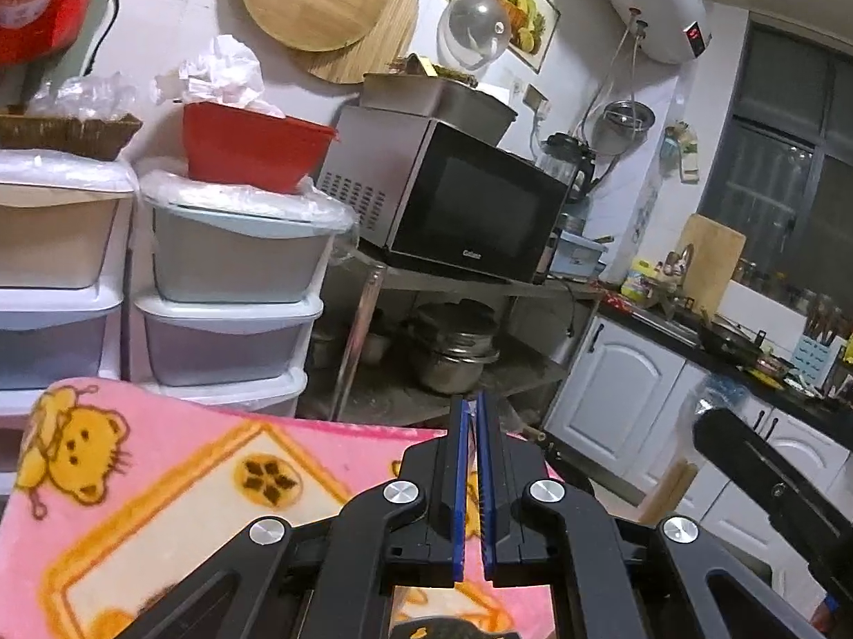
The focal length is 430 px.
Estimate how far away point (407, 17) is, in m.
0.898
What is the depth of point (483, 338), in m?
1.123
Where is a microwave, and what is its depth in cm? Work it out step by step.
Location: (436, 194)
Edge pixels: (415, 259), (461, 132)
Span in the image = √((461 − 415)² + (259 − 132)²) = 135 px
Physical span ≈ 26.1 cm
Distance from the camera = focal length × physical span / span in the image = 430 × 26.1 / 135 = 83.1 cm
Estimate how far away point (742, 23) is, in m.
1.657
